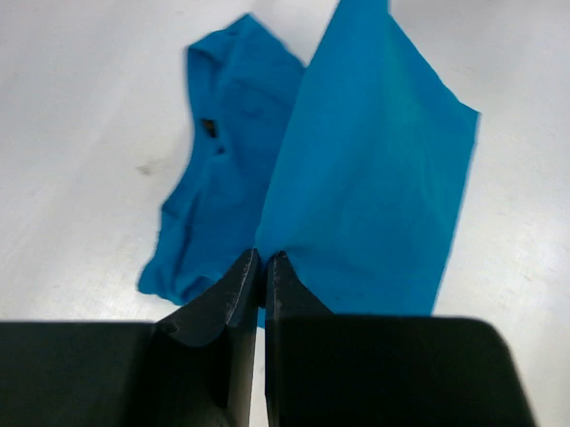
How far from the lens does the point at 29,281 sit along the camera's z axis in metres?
0.267

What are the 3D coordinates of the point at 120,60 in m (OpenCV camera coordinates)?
(-0.134, -0.125, 0.303)

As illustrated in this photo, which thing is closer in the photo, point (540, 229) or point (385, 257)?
point (385, 257)

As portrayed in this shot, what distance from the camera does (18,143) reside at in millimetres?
281

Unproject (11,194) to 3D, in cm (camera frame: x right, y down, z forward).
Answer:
(-20.5, -1.4, 27.4)

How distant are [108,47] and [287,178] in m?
0.246

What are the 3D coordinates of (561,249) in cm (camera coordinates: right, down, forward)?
(24.7, 3.2, 33.7)

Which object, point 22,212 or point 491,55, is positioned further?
point 491,55

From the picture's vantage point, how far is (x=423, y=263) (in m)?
0.302

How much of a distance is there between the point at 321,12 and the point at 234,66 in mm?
102

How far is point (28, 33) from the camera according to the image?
29.5 cm

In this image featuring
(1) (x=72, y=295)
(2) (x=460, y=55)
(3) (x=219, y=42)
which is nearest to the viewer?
(1) (x=72, y=295)

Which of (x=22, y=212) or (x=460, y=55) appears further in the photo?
(x=460, y=55)

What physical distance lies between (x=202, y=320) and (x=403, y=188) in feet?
0.780

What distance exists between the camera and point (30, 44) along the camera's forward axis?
0.294 meters

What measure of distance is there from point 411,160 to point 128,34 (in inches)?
9.91

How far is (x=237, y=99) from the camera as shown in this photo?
12.00 inches

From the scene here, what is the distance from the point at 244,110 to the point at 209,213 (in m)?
0.091

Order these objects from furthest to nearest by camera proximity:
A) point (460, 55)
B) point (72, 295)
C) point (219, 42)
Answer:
point (460, 55), point (219, 42), point (72, 295)

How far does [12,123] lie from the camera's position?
28.2cm

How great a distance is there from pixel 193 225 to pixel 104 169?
8.6cm

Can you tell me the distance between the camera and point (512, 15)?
36.9 cm

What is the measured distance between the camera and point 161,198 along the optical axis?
29.1 centimetres
